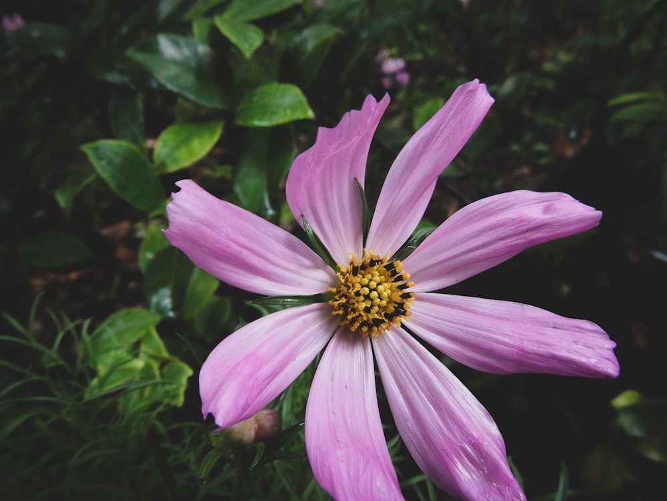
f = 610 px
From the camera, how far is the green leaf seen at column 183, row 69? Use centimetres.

15.0 cm

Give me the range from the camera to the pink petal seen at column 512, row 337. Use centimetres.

10.5 cm

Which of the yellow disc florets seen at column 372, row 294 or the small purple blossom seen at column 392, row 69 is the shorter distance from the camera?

the yellow disc florets

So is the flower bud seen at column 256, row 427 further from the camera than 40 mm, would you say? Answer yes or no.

yes

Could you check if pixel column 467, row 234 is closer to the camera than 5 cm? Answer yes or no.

no

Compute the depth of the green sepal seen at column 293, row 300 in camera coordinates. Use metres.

0.110 m

